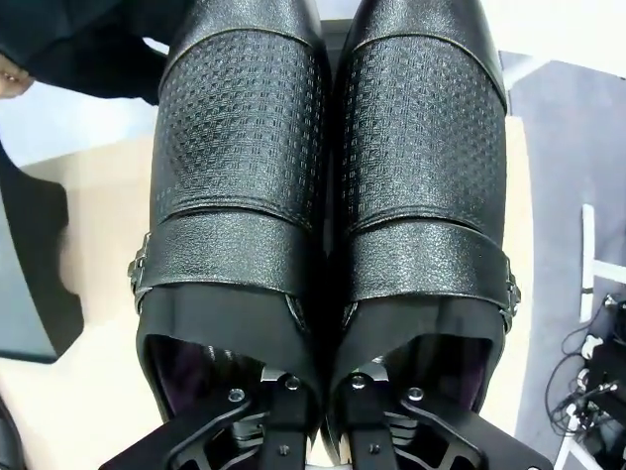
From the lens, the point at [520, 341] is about 33.2 centimetres away.
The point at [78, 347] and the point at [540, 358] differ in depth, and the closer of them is the point at [78, 347].
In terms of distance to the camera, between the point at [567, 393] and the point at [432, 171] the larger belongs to the point at [567, 393].
